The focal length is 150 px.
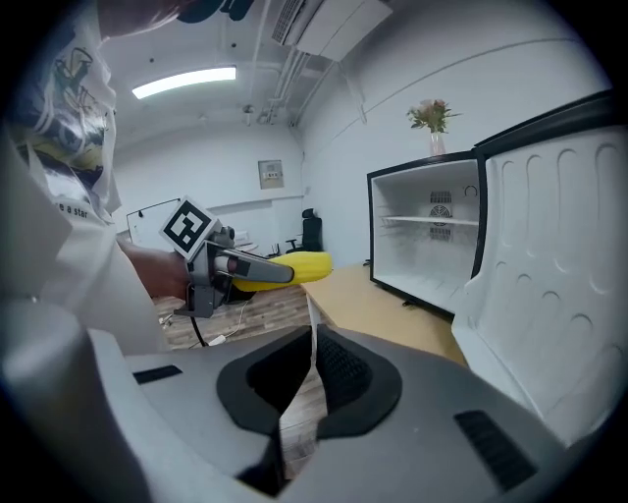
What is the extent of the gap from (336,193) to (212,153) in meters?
2.295

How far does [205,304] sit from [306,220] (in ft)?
8.670

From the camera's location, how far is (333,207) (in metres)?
2.126

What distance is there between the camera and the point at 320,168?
7.223ft

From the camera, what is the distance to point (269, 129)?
7.538ft

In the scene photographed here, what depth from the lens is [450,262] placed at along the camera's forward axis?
462mm

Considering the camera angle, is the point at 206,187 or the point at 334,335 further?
the point at 206,187

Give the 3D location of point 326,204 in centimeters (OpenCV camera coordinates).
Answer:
(18.6, -79.2, 229.9)

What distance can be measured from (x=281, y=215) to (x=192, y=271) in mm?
2784

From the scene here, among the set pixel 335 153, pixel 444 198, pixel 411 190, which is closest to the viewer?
pixel 444 198

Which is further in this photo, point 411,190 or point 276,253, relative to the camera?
point 276,253

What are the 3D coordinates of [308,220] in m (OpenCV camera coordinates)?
(-0.112, -0.618, 2.673)

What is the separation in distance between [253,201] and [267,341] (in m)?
2.858

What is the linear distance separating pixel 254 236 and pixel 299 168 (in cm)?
161.6

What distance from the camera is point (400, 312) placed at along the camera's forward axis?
445 millimetres

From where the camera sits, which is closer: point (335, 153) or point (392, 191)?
point (392, 191)

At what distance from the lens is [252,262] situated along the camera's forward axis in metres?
0.183

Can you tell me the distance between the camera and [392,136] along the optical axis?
995 mm

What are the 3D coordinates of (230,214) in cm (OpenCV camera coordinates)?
(-151.0, -70.6, 238.5)

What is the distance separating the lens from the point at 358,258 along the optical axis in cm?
184.9

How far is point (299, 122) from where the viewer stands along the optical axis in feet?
7.640

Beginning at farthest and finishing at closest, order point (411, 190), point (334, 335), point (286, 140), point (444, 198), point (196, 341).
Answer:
point (286, 140) → point (196, 341) → point (411, 190) → point (444, 198) → point (334, 335)

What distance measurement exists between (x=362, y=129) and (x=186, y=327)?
9.893 ft
